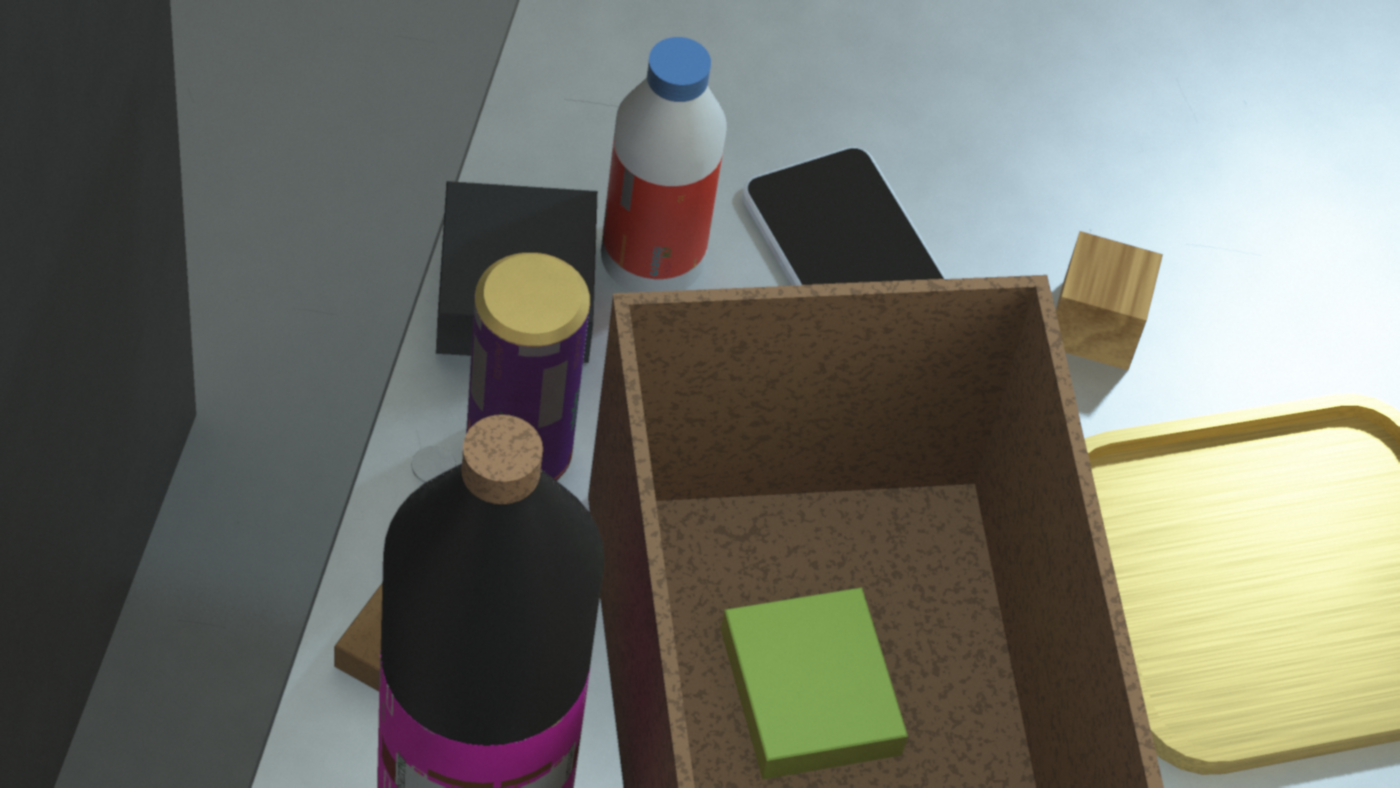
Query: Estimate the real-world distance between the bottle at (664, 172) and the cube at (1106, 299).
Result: ~24 centimeters
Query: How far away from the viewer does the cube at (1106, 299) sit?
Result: Its depth is about 160 centimeters.
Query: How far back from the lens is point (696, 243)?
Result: 160 centimeters from the camera.
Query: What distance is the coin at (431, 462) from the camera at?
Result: Looks like 155 centimeters.
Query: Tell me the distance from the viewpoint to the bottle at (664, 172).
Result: It's 154 centimeters away.
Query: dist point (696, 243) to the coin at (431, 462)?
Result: About 18 centimeters.
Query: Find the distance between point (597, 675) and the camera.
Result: Looks like 150 centimeters.
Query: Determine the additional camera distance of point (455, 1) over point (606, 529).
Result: By about 130 centimeters.
